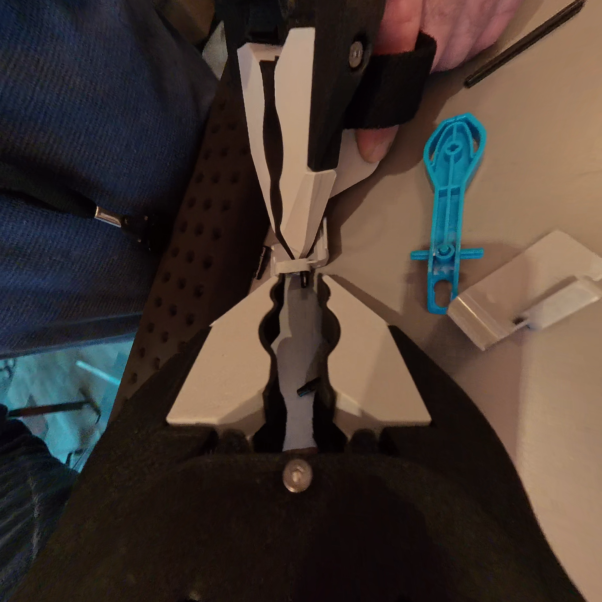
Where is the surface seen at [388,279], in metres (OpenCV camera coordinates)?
(0.047, -0.011, 0.135)

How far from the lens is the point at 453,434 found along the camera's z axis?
6.0 centimetres

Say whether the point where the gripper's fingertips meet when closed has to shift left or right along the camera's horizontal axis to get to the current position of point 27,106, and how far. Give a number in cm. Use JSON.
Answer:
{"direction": "left", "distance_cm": 14.8}

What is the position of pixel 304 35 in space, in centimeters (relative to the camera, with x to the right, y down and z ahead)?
(0.1, -8.5, 8.0)

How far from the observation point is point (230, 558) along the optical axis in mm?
40

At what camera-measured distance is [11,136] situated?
0.446 ft

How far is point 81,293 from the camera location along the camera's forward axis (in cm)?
18.7

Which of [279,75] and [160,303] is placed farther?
[160,303]

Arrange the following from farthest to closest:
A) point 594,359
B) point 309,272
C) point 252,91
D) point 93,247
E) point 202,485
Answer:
point 93,247 → point 309,272 → point 252,91 → point 594,359 → point 202,485

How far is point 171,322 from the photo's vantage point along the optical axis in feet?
0.635

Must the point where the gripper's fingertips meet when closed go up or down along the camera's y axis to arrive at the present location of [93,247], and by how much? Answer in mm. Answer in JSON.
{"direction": "up", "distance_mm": 23}

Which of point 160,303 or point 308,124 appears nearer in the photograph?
point 308,124

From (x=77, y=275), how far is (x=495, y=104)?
0.271 m

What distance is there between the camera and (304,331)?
6.12 inches

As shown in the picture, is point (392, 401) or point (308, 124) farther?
point (308, 124)

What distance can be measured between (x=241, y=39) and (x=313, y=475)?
163 millimetres

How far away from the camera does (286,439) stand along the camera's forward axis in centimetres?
14.8

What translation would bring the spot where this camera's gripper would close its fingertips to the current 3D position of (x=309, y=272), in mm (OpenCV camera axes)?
(5, -3, 3)

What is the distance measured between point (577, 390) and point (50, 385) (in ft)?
14.040

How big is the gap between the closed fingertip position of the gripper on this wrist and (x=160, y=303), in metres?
0.130

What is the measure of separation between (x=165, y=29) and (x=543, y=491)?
0.357 metres

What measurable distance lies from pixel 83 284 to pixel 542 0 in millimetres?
312

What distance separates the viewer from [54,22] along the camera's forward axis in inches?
5.38

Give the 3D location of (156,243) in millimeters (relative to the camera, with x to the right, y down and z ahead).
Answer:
(-120, -48, 210)

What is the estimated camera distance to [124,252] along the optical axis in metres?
0.194

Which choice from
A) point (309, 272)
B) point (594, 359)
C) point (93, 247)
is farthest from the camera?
point (93, 247)

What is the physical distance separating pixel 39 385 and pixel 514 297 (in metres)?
4.613
